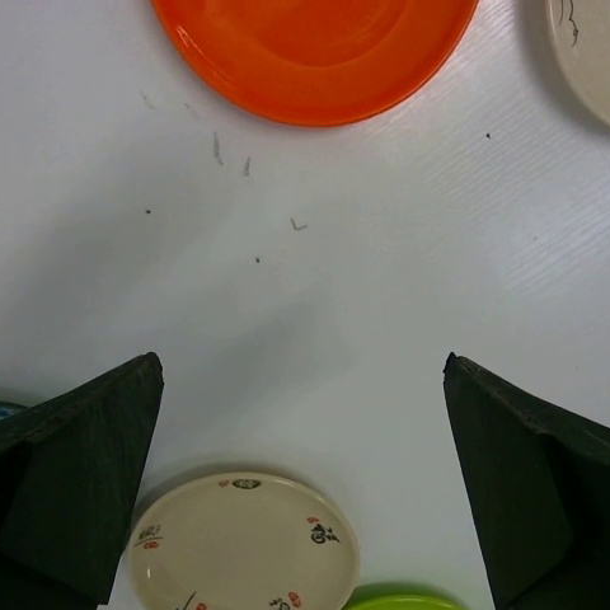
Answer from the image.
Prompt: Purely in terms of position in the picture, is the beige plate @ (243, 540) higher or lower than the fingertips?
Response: lower

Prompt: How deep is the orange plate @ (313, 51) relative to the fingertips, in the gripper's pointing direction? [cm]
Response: 16.2 cm

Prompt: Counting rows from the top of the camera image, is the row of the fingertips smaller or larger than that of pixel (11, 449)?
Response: smaller

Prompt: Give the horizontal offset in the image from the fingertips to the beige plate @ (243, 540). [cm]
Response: left: 4.8 cm

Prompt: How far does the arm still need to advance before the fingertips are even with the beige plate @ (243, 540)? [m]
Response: 0.013 m

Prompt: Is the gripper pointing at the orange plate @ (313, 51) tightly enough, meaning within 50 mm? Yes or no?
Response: yes

